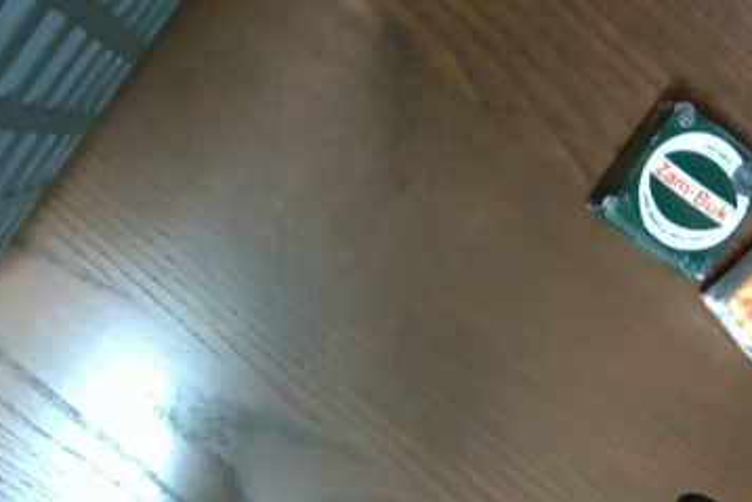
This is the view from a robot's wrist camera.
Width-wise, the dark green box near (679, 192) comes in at 0.065 meters.
